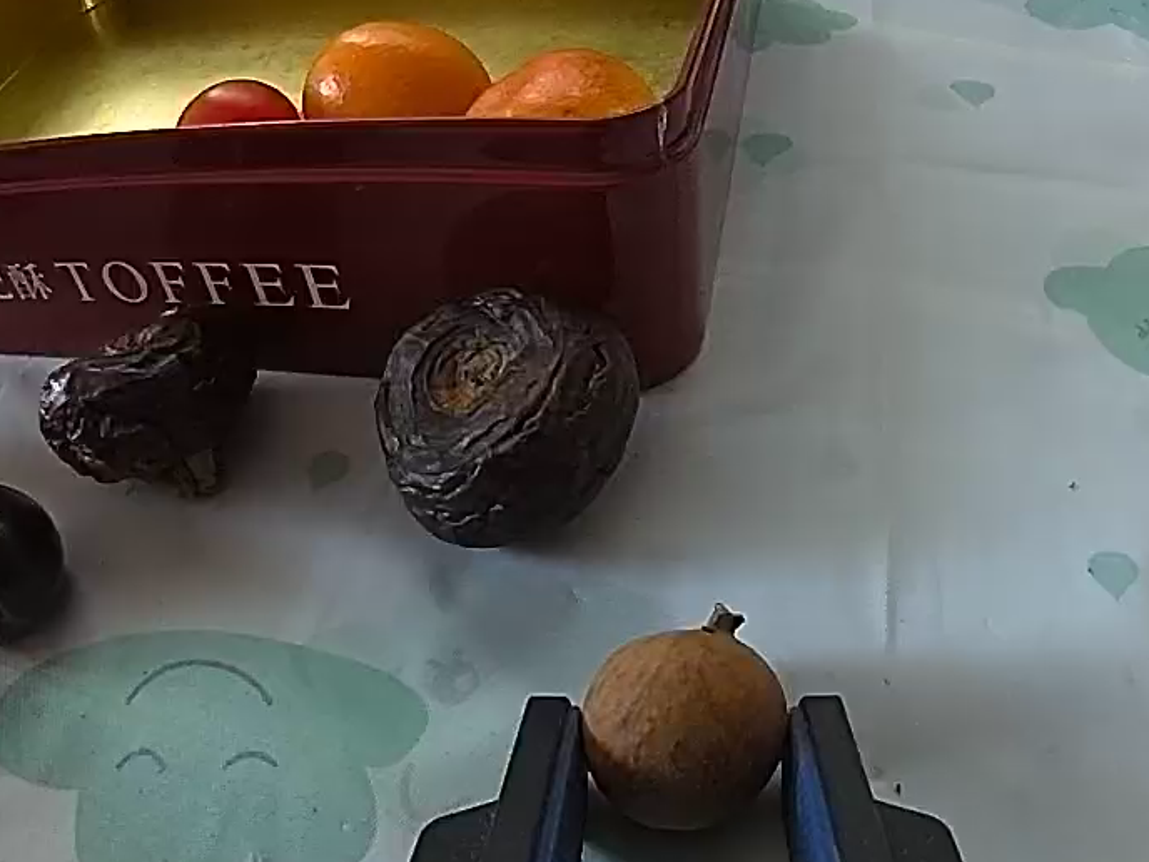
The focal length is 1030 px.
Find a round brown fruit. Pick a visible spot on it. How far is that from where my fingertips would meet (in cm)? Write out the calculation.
Where the fingertips would meet: at (690, 753), depth ≈ 12.9 cm
Round brown fruit: at (682, 710), depth ≈ 11.0 cm
Forward = object depth − fingertip depth = 11.0 − 12.9 = -1.9 cm
Right of the fingertips ≈ -0.1 cm
Down from the fingertips ≈ -1.0 cm
Distance = √(forward² + right² + down²) = √((-1.9)² + (-0.1)² + (-1.0)²) = 2.1 cm
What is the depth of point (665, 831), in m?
0.123
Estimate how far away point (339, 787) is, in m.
0.126
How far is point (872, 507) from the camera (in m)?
0.155
